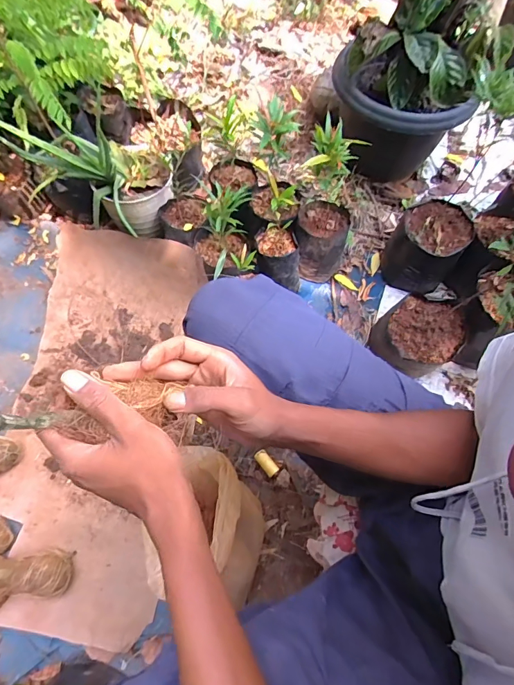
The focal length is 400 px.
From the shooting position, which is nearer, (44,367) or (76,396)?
(76,396)

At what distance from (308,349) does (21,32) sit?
843 mm

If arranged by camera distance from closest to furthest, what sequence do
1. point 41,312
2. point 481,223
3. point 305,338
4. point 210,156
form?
point 305,338 < point 481,223 < point 41,312 < point 210,156

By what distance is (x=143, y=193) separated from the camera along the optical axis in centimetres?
83.2

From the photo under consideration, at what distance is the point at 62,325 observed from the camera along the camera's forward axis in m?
0.91

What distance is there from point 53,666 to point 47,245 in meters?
0.86

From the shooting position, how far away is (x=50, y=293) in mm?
948

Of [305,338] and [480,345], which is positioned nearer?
[305,338]

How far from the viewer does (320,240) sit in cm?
82.2

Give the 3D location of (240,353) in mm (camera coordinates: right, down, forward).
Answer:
(-16, 10, 393)

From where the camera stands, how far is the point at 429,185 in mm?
1065

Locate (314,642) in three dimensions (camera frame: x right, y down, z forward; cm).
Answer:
(4.9, 25.6, 34.3)

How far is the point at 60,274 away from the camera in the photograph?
951 millimetres

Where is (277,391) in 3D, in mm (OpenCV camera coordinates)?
(21, 50, 410)

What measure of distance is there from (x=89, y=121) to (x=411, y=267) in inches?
34.81

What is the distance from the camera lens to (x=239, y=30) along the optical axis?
130.8 cm

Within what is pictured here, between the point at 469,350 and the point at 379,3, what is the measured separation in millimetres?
1166

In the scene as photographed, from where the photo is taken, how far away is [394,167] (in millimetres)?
1016

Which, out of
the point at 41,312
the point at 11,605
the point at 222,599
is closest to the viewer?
the point at 222,599

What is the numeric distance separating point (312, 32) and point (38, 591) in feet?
5.34

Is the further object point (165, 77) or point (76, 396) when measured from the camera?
point (165, 77)

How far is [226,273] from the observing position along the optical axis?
77.6cm

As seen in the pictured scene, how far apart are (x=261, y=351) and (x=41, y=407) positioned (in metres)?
0.64
